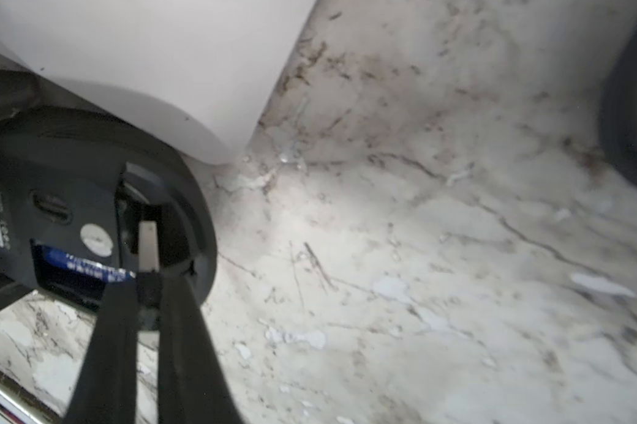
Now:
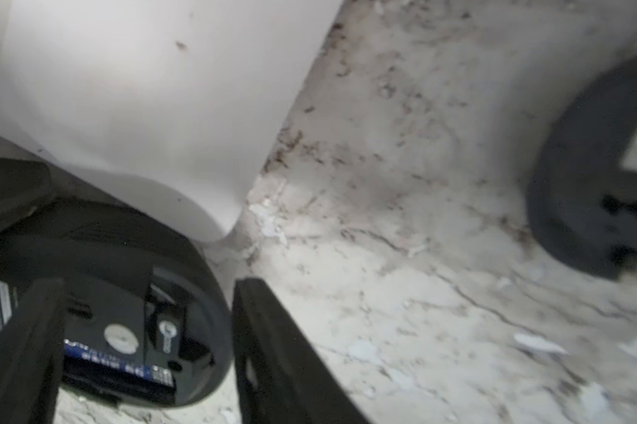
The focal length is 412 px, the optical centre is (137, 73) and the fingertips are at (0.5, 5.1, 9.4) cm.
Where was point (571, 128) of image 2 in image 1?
out of view
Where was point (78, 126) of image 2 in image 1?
[77, 38]
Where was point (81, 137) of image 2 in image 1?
[80, 50]
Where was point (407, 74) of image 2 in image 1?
out of view
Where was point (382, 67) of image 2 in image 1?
out of view
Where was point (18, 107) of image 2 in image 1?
[17, 22]
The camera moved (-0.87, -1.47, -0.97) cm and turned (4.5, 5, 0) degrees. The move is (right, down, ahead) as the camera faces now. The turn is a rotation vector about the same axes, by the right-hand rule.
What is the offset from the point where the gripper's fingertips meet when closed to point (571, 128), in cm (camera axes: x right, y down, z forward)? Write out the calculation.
Match in image 1: out of view, so can't triangulate
Depth ≈ 9.1 cm
Right of the camera = (x - centre x) × depth / focal length = (571 - 137) × 9.1 / 412 = 9.6 cm
Down from the camera = (y - centre y) × depth / focal length = (128 - 73) × 9.1 / 412 = 1.2 cm
Offset = (right, down, depth) - fingertips = (9.6, 1.2, 9.1) - (0.5, 5.1, 9.4) = (9.1, -3.9, -0.3) cm
Would the fingertips close on that exact spot? no
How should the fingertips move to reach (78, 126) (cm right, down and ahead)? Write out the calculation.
Match in image 1: (77, 38)
Lens distortion: small, but non-square pixels can throw off triangulation
Depth ≈ 12.9 cm
Right of the camera ≈ -1.9 cm
Down from the camera ≈ 1.5 cm
Offset = (right, down, depth) - fingertips = (-1.9, 1.5, 12.9) - (0.5, 5.1, 9.4) = (-2.4, -3.6, 3.5) cm
Would the fingertips close on that exact spot? no
